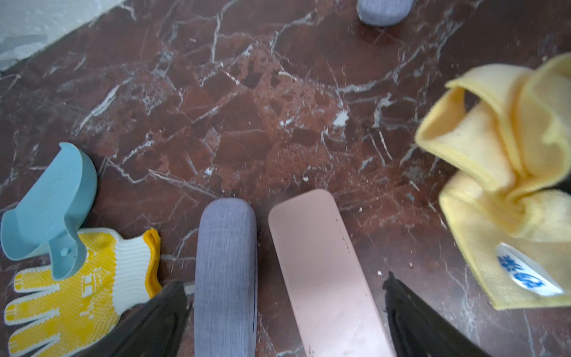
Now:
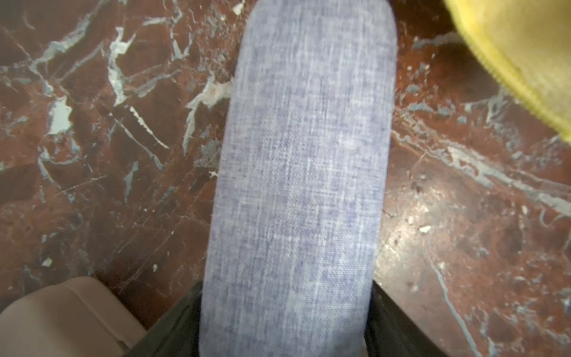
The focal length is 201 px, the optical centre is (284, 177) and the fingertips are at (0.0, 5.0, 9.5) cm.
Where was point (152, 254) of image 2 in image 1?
[361, 202]
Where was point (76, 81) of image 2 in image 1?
[356, 107]
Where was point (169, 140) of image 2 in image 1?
[394, 156]
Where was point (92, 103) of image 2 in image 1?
[360, 120]
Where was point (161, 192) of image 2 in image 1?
[379, 177]
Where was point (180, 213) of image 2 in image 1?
[385, 191]
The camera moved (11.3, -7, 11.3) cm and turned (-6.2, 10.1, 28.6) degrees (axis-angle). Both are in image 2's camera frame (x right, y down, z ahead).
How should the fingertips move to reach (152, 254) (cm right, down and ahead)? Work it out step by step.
In image 1: (361, 202)
Lens distortion: small
Corrected for the turn = (361, 202) rotated by (6.2, -10.1, -28.6) degrees = (321, 151)
Disparity in x = 321 − 152 = 169 px
Pixels from centre = 321 − 284 = 37 px
Depth = (focal length × move right − pixels from centre × move ahead) ÷ disparity = (201 × 11.3 − 37 × 11.3) ÷ 169 = (2271.3 − 418.1) ÷ 169 = 1853.2 ÷ 169 = 11.0 cm
Right of the camera ≈ -7.3 cm
Down from the camera ≈ 3.9 cm
From the fingertips = (right, down, depth) − fingertips = (-7.3, 3.9, 11.0) − (0.0, 5.0, 9.5) = (-7.3, -1.1, 1.5) cm
Would the fingertips close on that exact spot? no
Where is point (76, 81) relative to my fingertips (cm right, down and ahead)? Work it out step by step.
In image 1: (356, 107)
Lens distortion: small
Corrected for the turn = (356, 107) rotated by (6.2, -10.1, -28.6) degrees = (274, 67)
Disparity in x = 274 − 76 = 198 px
Pixels from centre = 274 − 284 = -10 px
Depth = (focal length × move right − pixels from centre × move ahead) ÷ disparity = (201 × 11.3 − (-10) × 11.3) ÷ 198 = (2271.3 − (-113)) ÷ 198 = 2384.3 ÷ 198 = 12.0 cm
Right of the camera ≈ -12.5 cm
Down from the camera ≈ -5.4 cm
From the fingertips = (right, down, depth) − fingertips = (-12.5, -5.4, 12.0) − (0.0, 5.0, 9.5) = (-12.5, -10.4, 2.5) cm
Would the fingertips close on that exact spot? no
